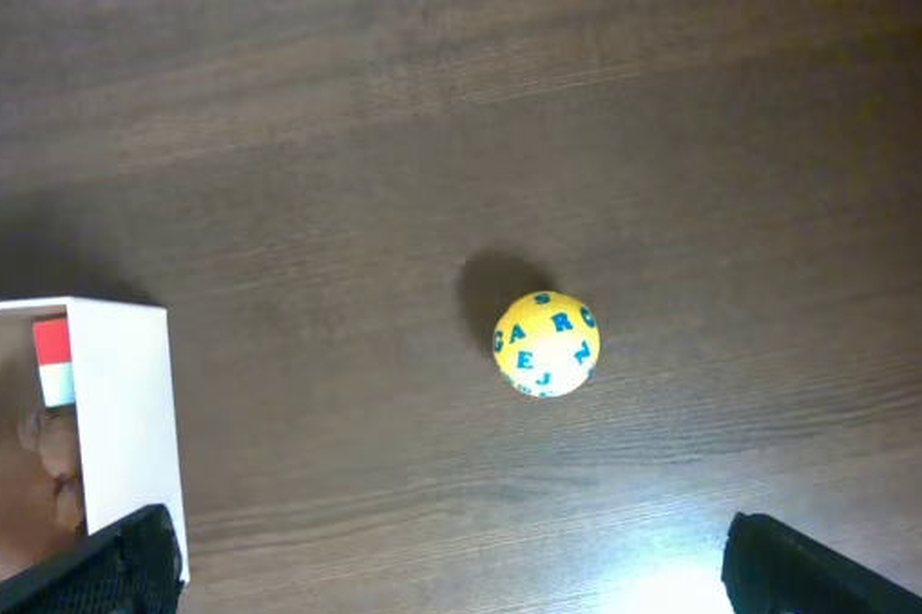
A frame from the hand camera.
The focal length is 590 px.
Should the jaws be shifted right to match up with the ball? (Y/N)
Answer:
Y
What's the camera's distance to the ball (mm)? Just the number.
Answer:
346
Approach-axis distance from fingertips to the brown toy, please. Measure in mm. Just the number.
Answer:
185
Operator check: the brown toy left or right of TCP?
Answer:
left
